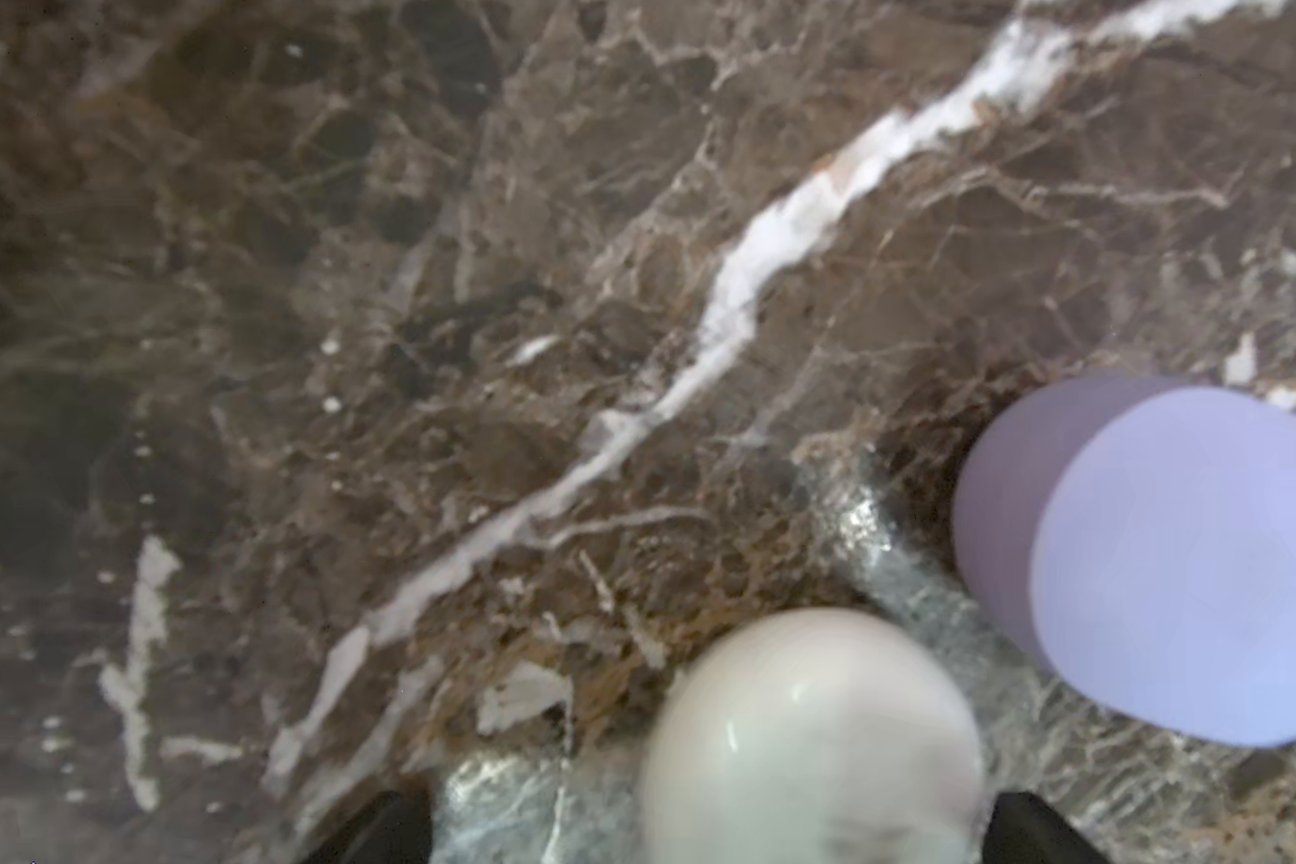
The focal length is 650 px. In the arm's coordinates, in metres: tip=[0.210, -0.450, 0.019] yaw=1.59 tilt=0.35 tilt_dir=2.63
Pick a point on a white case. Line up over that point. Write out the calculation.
White case: at (806, 792)
Spot straight below the gripper: (705, 824)
Offset right in the image ≈ 0.011 m
Offset up in the image ≈ 0.012 m
Image right, in the arm's axes = (cos(yaw), sin(yaw)) = (cos(1.59), sin(1.59)) = (-0.019, 1.000)
Image up, in the arm's axes = (-sin(yaw), cos(yaw)) = (-1.000, -0.019)
Move = offset right * image right + offset up * image up = 0.011 * (-0.019, 1.000) + 0.012 * (-1.000, -0.019) = (-0.012, 0.011) m
New position = tip + move = (0.210, -0.450) + (-0.012, 0.011) = (0.198, -0.439) m
Length of the move = sqrt((-0.012)^2 + 0.011^2) = 0.016 m
Lined up before the move (within 0.02 m)? 0.016 < 0.02, so yes
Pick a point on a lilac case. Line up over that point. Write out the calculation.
Lilac case: at (1191, 563)
Spot straight below the gripper: (705, 824)
Offset right in the image ≈ 0.058 m
Offset up in the image ≈ 0.040 m
Image right, in the arm's axes = (cos(yaw), sin(yaw)) = (cos(1.59), sin(1.59)) = (-0.019, 1.000)
Image up, in the arm's axes = (-sin(yaw), cos(yaw)) = (-1.000, -0.019)
Move = offset right * image right + offset up * image up = 0.058 * (-0.019, 1.000) + 0.040 * (-1.000, -0.019) = (-0.041, 0.057) m
New position = tip + move = (0.210, -0.450) + (-0.041, 0.057) = (0.169, -0.393) m
Length of the move = sqrt((-0.041)^2 + 0.057^2) = 0.070 m
Lined up before the move (within 0.02 m)? 0.070 >= 0.02, so no
